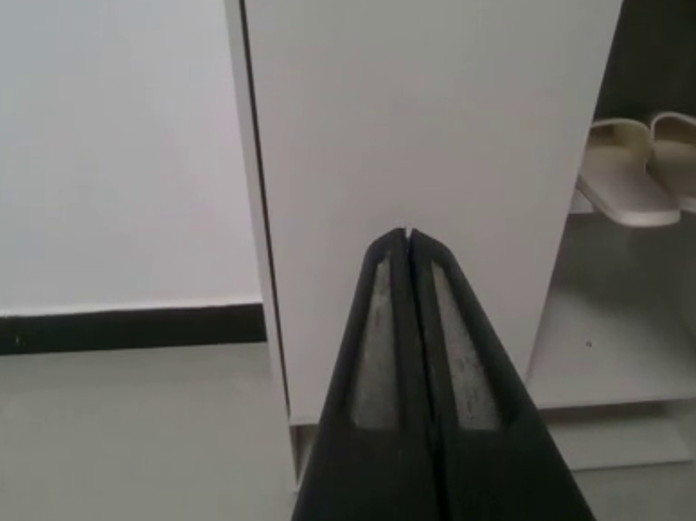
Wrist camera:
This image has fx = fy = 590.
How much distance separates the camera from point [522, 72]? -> 336 millimetres
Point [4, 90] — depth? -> 550 millimetres
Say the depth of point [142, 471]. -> 611 millimetres
